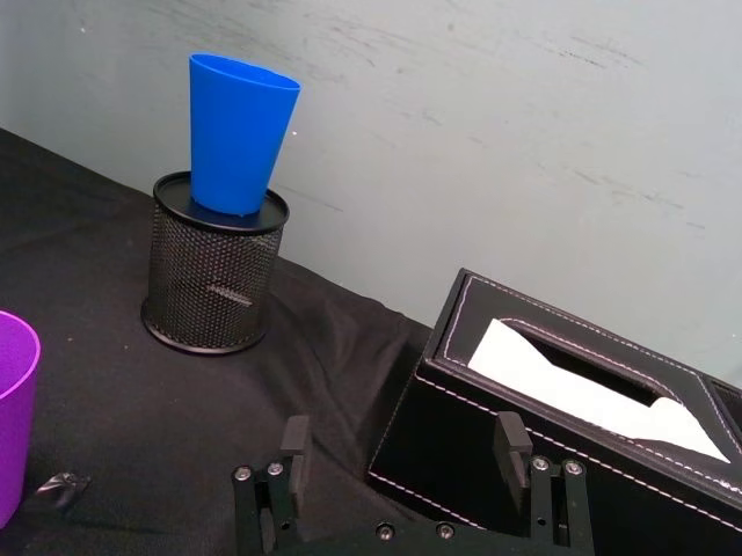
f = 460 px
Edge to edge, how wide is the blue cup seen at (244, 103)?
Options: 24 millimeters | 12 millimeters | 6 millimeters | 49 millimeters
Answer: 49 millimeters
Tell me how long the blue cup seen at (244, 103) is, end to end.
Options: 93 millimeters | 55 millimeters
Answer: 93 millimeters
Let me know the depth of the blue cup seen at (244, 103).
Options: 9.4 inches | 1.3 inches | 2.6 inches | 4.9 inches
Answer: 9.4 inches
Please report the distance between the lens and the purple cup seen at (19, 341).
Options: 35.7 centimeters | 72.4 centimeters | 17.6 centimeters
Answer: 17.6 centimeters
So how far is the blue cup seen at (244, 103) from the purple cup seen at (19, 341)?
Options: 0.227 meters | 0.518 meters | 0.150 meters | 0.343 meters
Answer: 0.150 meters
